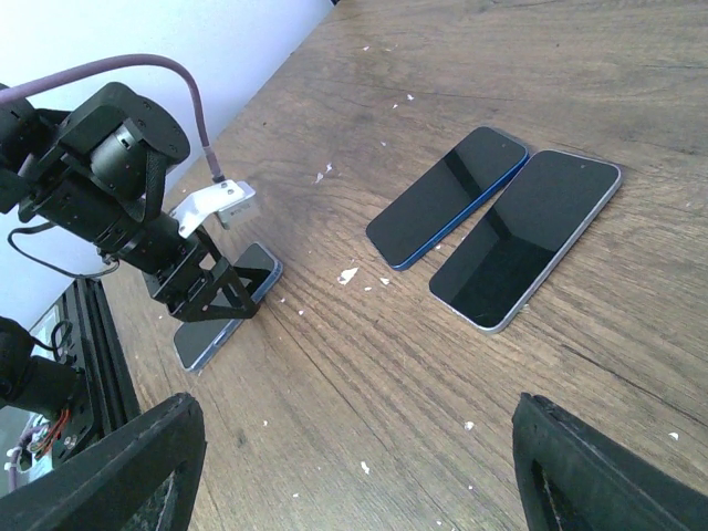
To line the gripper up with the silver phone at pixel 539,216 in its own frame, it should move 13 centimetres right and 3 centimetres down.
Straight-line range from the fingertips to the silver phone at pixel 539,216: 26 centimetres.
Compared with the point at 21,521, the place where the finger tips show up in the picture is higher.
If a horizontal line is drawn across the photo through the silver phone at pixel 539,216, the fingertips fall below it.
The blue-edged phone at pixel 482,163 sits 32 centimetres from the gripper's fingertips.
